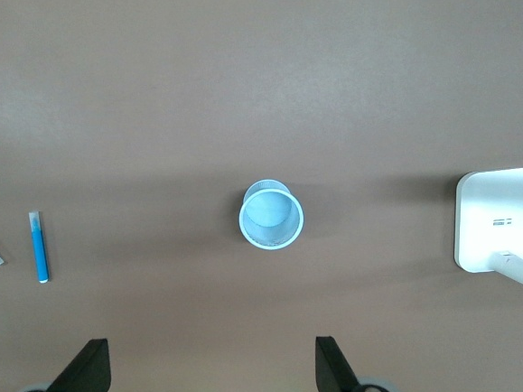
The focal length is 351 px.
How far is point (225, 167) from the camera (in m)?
0.572
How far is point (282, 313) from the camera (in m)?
0.631
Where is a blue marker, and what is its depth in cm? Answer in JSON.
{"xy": [38, 246], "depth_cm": 61.5}
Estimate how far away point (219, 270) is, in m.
0.617
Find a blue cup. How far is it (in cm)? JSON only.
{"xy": [271, 217], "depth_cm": 57.7}
